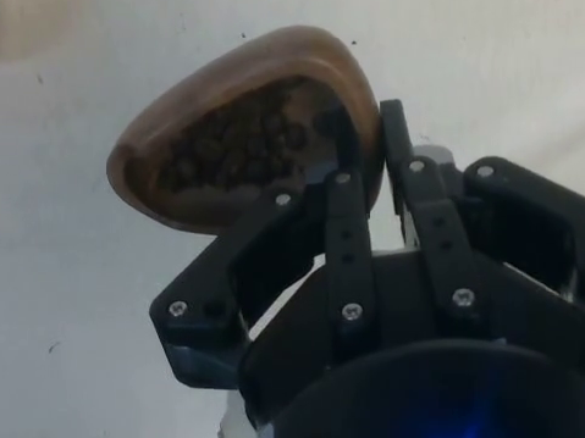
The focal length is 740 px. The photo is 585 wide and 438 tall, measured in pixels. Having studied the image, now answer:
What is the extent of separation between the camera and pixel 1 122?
470mm

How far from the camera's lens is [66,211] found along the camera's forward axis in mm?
520

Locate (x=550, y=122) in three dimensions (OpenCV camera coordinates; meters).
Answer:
(0.174, -0.065, 0.513)

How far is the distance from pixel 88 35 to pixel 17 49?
43mm

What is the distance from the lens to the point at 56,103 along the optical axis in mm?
465

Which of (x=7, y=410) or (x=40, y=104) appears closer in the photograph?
(x=40, y=104)

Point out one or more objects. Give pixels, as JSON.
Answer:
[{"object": "cup", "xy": [249, 128]}]

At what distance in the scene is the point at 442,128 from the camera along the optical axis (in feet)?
1.663

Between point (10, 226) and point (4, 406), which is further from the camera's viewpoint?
point (4, 406)

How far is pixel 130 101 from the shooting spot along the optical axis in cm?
47.0

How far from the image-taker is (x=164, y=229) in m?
0.538

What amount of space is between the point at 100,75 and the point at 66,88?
0.024 metres

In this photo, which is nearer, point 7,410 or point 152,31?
point 152,31

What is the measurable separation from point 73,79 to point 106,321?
21.8cm

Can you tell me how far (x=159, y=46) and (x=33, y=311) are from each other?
0.823 ft

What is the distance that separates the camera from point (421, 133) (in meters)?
0.507

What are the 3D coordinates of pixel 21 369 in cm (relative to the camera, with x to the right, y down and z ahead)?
(-22.8, 12.7, 61.9)

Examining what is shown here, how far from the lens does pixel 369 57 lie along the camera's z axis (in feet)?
1.533
